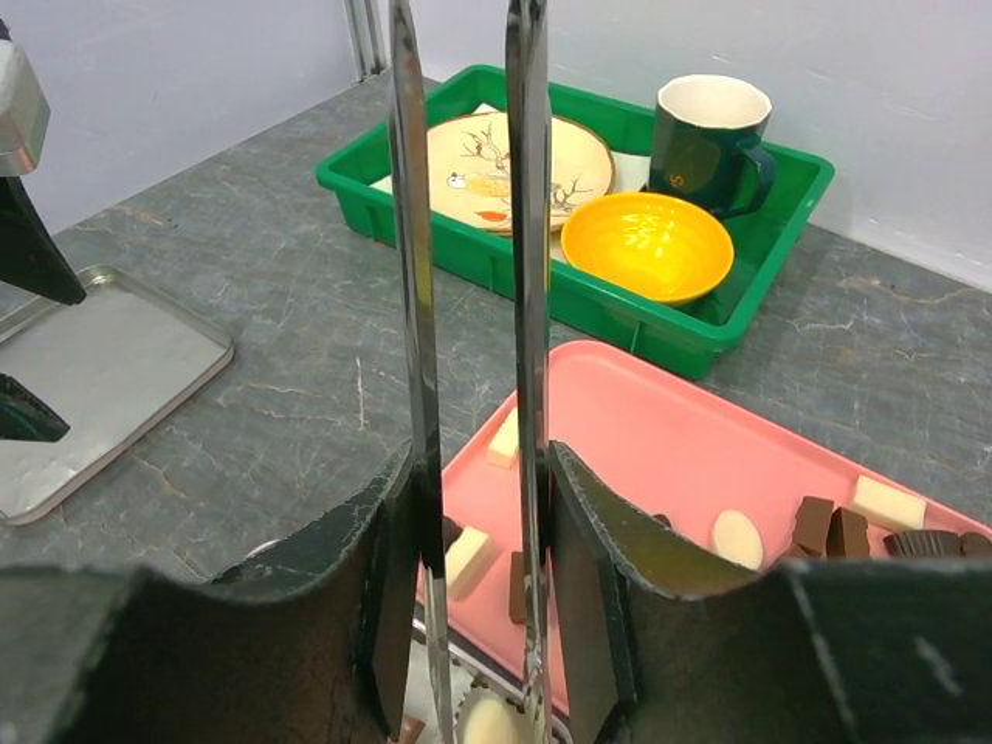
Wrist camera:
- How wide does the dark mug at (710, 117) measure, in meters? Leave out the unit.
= 0.083
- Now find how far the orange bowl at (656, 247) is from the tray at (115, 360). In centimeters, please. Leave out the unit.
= 42.5
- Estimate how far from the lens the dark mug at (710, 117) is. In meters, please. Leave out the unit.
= 0.480
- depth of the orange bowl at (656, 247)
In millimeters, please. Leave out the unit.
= 471
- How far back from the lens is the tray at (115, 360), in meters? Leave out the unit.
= 0.458
